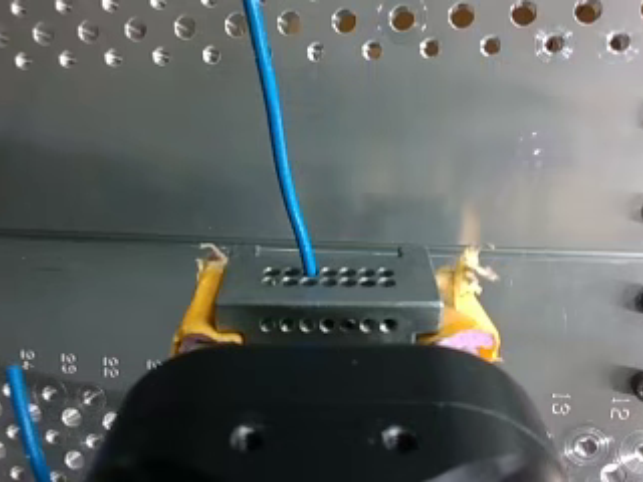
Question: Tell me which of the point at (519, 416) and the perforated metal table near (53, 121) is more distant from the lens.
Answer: The perforated metal table near (53, 121)

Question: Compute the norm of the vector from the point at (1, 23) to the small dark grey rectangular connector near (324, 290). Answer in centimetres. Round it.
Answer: Around 21 cm

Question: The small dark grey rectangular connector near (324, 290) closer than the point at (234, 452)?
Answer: No

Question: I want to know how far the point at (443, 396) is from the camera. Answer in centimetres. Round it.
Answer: Around 8 cm

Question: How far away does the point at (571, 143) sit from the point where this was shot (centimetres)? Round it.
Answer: Around 20 cm

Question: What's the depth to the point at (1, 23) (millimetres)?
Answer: Around 243 mm

